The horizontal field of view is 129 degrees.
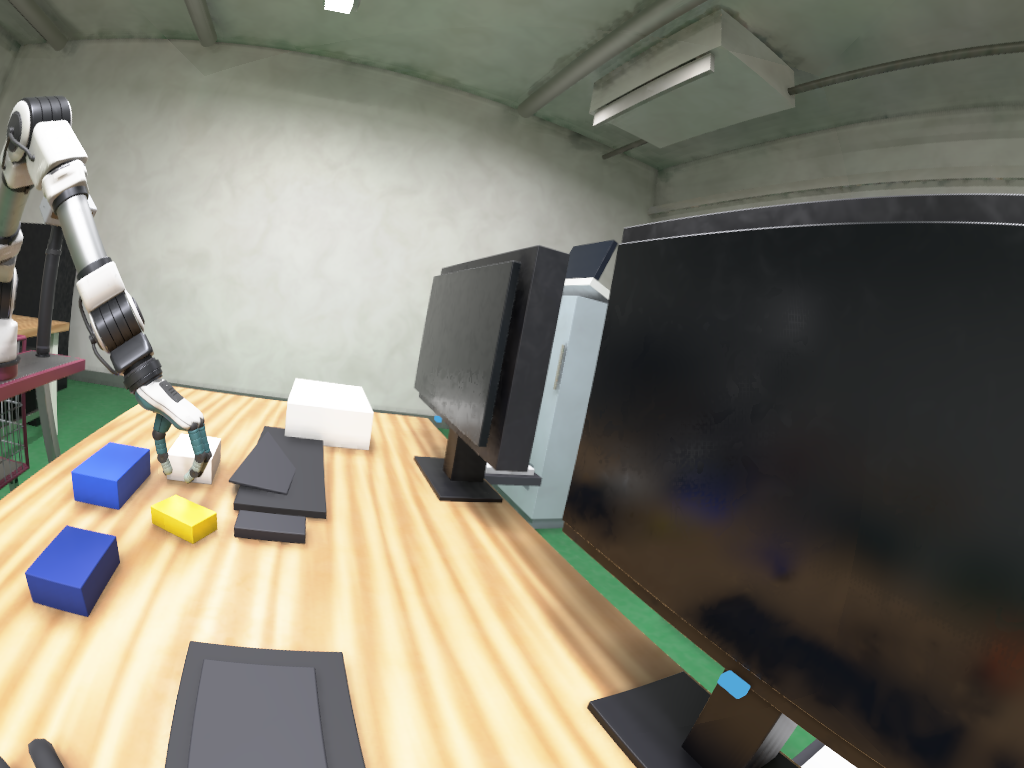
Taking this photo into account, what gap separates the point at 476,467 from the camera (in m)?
1.01

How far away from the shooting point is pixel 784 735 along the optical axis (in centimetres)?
27.2

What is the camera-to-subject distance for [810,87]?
2.24m

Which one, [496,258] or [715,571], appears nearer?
[715,571]

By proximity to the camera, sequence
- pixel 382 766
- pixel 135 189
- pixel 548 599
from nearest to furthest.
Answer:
pixel 382 766, pixel 548 599, pixel 135 189

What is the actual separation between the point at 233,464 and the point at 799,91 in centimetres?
380.1

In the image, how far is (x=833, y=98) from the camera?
8.516 ft

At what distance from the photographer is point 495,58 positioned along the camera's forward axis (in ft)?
11.39

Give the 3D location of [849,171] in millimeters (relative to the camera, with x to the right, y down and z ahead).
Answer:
(2944, -1853, 2900)

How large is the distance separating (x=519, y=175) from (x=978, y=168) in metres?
4.42

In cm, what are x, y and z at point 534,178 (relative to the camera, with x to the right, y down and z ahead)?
(25.0, -228.7, 471.4)

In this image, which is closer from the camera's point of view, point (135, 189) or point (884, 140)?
point (884, 140)

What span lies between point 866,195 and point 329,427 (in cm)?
417.6

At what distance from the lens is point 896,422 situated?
0.625ft

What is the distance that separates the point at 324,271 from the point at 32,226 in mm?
2955

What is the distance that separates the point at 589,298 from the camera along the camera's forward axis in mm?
2707

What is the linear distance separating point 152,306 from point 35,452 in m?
2.19

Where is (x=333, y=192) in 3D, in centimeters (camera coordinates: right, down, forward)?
(-173.3, -186.0, 392.4)

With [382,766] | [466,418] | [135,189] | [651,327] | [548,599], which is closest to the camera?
[382,766]

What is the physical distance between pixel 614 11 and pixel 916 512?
12.102ft

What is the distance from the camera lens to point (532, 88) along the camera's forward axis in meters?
3.95

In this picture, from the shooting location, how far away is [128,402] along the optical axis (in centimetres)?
299.6

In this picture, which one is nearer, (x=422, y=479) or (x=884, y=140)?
(x=422, y=479)
